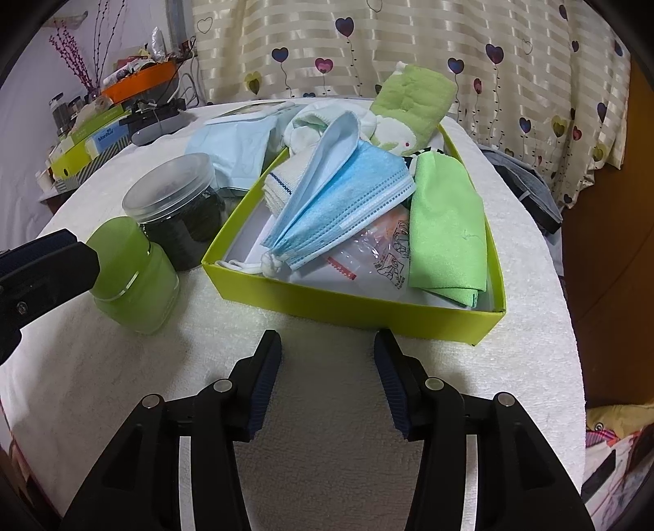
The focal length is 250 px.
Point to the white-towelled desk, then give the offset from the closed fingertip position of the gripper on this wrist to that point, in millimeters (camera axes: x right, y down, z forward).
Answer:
[327,470], offset (0, 50, -43)

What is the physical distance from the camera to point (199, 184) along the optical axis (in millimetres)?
132

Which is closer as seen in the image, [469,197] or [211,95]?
[469,197]

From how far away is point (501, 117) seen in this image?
20.42 inches

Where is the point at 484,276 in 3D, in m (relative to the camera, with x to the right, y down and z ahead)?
(0.085, 0.001, 0.116)

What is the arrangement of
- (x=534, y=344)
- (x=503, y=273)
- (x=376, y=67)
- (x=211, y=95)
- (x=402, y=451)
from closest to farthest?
(x=402, y=451) < (x=534, y=344) < (x=503, y=273) < (x=376, y=67) < (x=211, y=95)

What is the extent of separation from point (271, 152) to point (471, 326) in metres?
0.179

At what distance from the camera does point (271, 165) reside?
0.175 metres

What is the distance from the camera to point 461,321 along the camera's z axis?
0.339 ft

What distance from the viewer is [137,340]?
0.125 metres

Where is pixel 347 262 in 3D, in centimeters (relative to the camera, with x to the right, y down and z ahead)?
(1.2, -0.6, 14.2)

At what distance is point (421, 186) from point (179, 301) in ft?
0.534

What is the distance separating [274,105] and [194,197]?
0.145 metres

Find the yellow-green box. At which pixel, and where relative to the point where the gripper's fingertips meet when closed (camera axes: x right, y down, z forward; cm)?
(286, 292), offset (-2.0, -2.8, -1.0)

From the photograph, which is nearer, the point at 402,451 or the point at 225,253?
the point at 402,451

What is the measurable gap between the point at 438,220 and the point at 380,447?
11.6 cm

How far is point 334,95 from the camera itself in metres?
0.590

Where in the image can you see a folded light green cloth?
[448, 229]

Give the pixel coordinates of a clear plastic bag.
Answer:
[380, 253]

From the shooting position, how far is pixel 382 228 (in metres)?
0.135

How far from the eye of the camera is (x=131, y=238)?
0.336 feet

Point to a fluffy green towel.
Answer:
(409, 106)
